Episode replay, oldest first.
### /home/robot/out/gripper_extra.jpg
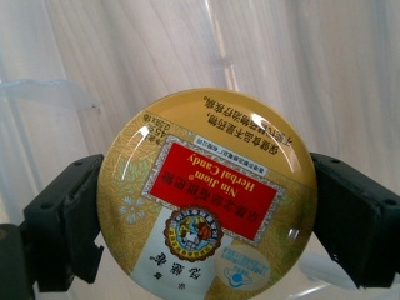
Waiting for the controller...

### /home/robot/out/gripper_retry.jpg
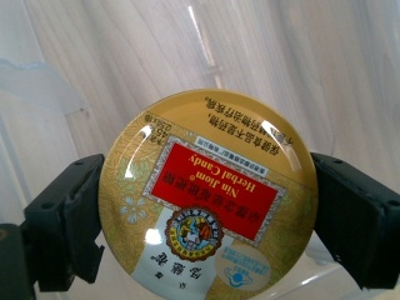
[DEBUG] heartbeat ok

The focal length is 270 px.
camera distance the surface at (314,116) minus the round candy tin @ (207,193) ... 0.12 metres
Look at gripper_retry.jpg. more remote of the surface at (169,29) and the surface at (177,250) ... the surface at (169,29)
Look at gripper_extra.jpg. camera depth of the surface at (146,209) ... 0.08 metres
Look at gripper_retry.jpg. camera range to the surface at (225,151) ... 0.08 metres
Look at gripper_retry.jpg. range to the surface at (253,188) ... 0.08 metres
